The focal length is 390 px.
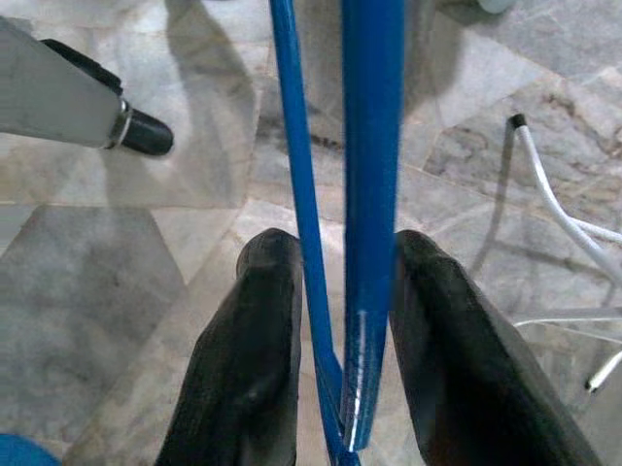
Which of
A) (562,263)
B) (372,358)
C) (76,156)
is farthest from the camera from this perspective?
(562,263)

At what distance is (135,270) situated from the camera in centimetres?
74.8

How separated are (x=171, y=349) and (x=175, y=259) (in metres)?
0.19

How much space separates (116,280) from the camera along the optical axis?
29.46 inches

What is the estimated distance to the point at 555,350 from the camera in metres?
1.00

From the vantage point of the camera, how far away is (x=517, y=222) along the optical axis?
0.89 meters

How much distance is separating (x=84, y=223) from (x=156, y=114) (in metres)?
0.24

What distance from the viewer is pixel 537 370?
0.203ft

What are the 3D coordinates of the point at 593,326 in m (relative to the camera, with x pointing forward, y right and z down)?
(1.008, 0.722, 0.254)

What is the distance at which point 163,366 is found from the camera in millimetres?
809

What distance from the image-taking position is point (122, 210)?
28.21 inches

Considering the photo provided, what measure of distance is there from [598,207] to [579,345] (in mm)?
359

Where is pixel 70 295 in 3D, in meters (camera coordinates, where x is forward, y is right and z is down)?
(0.742, -0.448, 0.128)

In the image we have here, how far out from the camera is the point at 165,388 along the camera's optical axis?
0.82 m

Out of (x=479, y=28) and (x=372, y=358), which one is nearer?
(x=372, y=358)

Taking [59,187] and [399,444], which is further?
[399,444]

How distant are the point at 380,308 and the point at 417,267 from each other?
0.051ft

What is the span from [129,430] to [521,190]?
0.99m

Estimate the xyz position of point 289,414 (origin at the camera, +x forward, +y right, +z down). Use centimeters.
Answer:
(6.8, -0.4, 3.2)

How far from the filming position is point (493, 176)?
0.85 m

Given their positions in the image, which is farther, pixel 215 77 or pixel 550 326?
pixel 550 326

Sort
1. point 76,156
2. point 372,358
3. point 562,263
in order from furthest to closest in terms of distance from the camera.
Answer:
1. point 562,263
2. point 76,156
3. point 372,358

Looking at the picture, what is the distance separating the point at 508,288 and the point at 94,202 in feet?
2.94
